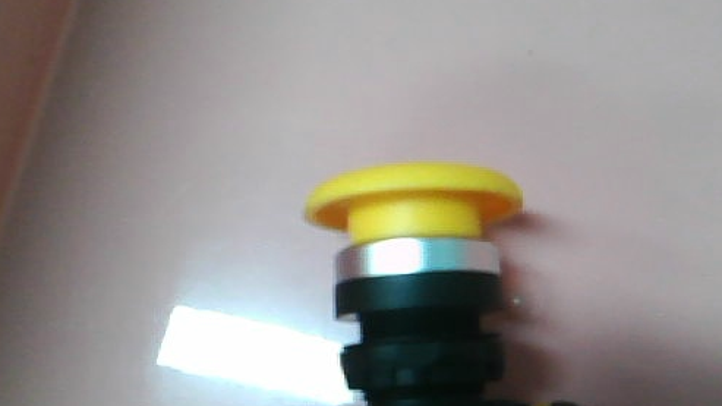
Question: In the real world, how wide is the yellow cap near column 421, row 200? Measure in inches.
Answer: 0.4 in.

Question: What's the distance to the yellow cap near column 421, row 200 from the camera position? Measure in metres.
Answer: 0.113 m.

